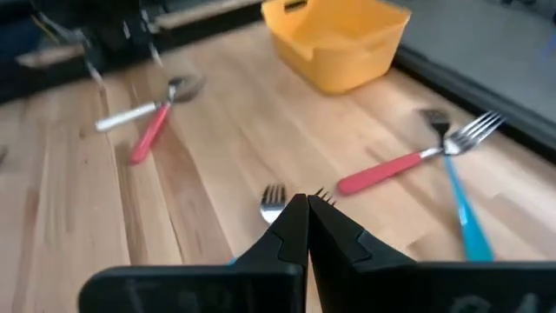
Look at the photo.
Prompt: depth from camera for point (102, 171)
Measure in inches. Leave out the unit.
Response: 13.5

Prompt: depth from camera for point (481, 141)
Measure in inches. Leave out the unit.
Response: 12.3

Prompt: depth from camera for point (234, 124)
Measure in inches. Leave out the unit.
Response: 14.9

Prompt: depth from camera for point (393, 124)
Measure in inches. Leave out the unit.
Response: 13.7

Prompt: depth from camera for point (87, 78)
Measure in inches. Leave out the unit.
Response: 19.9

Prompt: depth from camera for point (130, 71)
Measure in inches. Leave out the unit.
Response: 19.9

